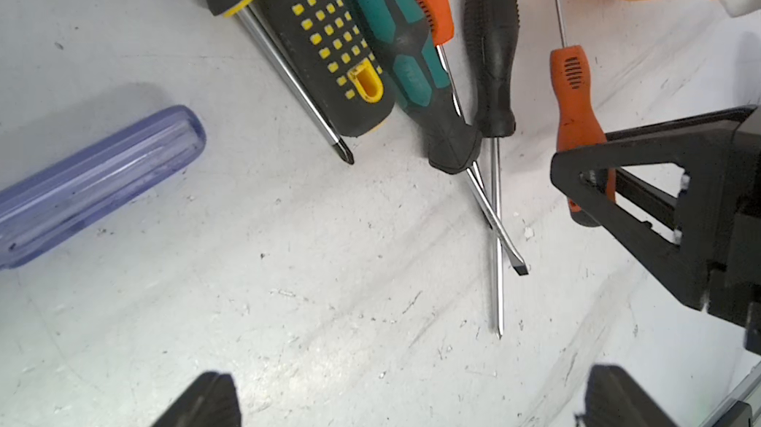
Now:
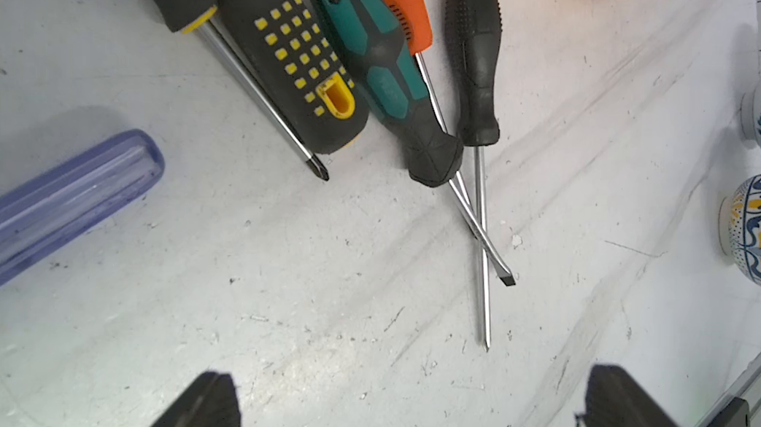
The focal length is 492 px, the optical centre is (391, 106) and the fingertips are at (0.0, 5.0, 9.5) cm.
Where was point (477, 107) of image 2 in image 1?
[493, 99]
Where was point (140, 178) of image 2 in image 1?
[184, 151]
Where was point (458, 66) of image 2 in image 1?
[476, 60]
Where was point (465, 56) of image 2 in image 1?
[484, 49]
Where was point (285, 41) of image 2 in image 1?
[320, 27]
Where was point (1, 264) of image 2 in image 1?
[57, 225]
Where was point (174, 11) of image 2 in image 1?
out of view
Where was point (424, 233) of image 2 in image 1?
[441, 220]
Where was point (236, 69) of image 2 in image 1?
[270, 53]
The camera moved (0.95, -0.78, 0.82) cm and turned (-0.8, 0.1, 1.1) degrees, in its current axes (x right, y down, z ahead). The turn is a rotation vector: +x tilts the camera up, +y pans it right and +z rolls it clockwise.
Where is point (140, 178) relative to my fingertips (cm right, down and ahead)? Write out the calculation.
In image 1: (184, 151)
Lens distortion: small
Without the rotation = (184, 151) rotated by (0.8, -0.1, -1.1) degrees = (184, 148)
Shift in x = 184 - 140 = 44 px
Pixels from centre = 184 - 391 = -207 px
Depth = (focal length * move right - pixels from centre * move ahead) / shift = (492 * 0.95 - (-207) * 0.82) / 44 = (467.4 - (-169.74)) / 44 = 637.14 / 44 = 14.5 cm
Right of the camera = (x - centre x) * depth / focal length = (140 - 391) * 14.5 / 492 = -7.4 cm
Down from the camera = (y - centre y) * depth / focal length = (178 - 106) * 14.5 / 492 = 2.1 cm
Offset = (right, down, depth) - fingertips = (-7.4, 2.1, 14.5) - (0.0, 5.0, 9.5) = (-7.4, -2.9, 5.0) cm
Is that point where the fingertips would close? no
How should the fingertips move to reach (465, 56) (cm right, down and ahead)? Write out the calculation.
In image 1: (484, 49)
Lens distortion: small
Without the rotation = (484, 49) rotated by (0.8, -0.1, -1.1) degrees = (482, 40)
Shift in x = 482 - 465 = 17 px
Pixels from centre = 482 - 391 = 91 px
Depth = (focal length * move right - pixels from centre * move ahead) / shift = (492 * 0.95 - 91 * 0.82) / 17 = (467.4 - 74.62) / 17 = 392.78 / 17 = 23.1 cm
Right of the camera = (x - centre x) * depth / focal length = (465 - 391) * 23.1 / 492 = 3.5 cm
Down from the camera = (y - centre y) * depth / focal length = (56 - 106) * 23.1 / 492 = -2.3 cm
Offset = (right, down, depth) - fingertips = (3.5, -2.3, 23.1) - (0.0, 5.0, 9.5) = (3.5, -7.3, 13.6) cm
Is that point where the fingertips would close? no
